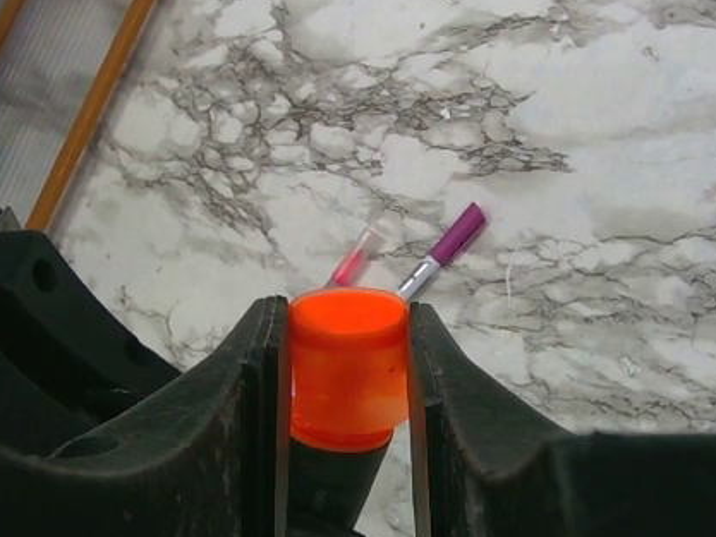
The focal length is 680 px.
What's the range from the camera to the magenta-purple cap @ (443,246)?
Close to 0.407 metres.
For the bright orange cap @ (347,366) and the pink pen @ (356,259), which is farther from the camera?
The pink pen is the farther one.
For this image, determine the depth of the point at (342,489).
Depth: 0.185 metres.
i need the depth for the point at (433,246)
0.420 metres from the camera.
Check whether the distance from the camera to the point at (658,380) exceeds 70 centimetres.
No.
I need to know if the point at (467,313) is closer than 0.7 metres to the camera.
Yes.
